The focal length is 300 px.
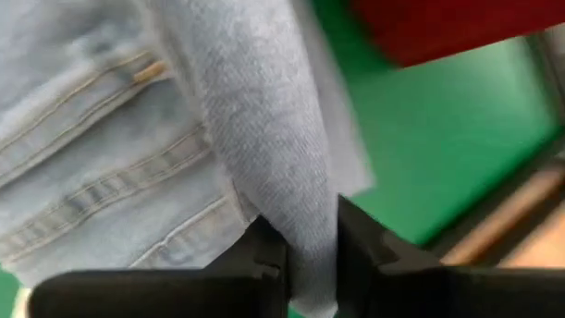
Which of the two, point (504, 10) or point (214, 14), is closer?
point (214, 14)

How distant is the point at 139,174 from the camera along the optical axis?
0.655 feet

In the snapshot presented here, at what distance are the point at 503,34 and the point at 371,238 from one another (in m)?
0.187

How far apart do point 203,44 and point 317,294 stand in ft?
0.245

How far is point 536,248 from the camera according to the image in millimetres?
347

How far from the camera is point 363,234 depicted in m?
0.073

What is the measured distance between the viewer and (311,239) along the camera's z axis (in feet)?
0.259

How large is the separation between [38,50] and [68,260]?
0.446 feet

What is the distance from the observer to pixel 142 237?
0.670 feet

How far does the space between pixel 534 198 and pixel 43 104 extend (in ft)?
1.498

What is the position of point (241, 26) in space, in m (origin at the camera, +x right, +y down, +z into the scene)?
(-0.010, -0.034, 0.076)

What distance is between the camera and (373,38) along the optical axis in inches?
10.69

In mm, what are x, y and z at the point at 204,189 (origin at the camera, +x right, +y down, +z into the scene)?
(-56, 22, 215)

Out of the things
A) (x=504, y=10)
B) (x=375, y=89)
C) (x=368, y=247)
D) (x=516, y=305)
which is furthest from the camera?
(x=375, y=89)

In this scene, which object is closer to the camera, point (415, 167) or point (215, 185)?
point (215, 185)

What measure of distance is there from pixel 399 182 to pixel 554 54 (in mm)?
234

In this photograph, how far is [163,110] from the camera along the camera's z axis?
20.2 cm

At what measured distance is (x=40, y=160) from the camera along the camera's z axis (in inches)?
7.28

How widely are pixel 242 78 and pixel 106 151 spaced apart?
0.159 m

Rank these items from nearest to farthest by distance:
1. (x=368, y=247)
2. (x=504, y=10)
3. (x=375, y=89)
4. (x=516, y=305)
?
(x=516, y=305)
(x=368, y=247)
(x=504, y=10)
(x=375, y=89)

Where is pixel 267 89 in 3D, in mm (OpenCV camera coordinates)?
(-4, -18, 77)

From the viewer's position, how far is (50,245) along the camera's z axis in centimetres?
19.1

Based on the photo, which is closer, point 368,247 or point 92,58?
point 368,247
